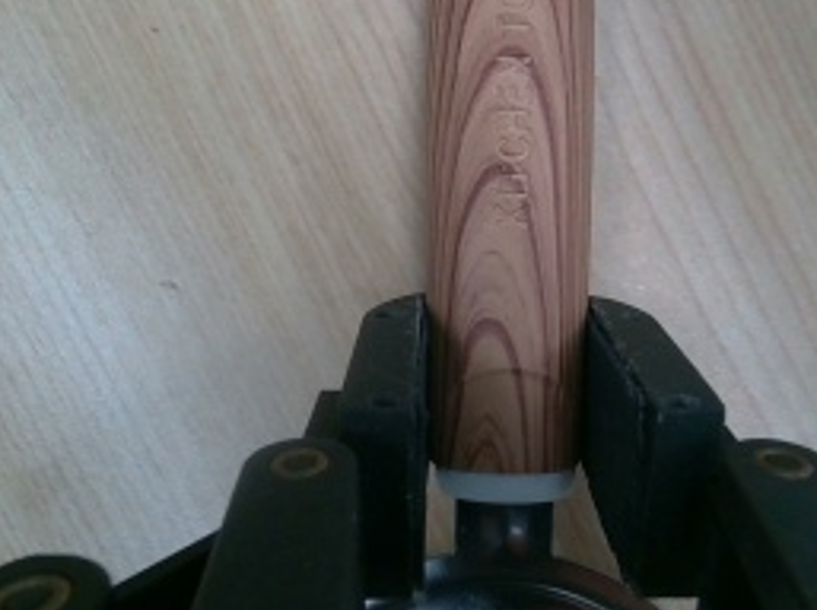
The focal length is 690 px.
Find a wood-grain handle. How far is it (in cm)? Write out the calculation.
Position in the image: (513, 71)
Opposite edges: (434, 212), (587, 214)
Size in the image = √((587 - 434)² + (214 - 212)²) = 153 px
Actual size ≈ 1.9 cm
Depth = focal length × actual size / size in the image = 690 × 1.9 / 153 = 8.6 cm
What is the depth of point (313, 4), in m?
0.105
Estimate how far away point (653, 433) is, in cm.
7.1
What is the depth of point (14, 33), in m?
0.105
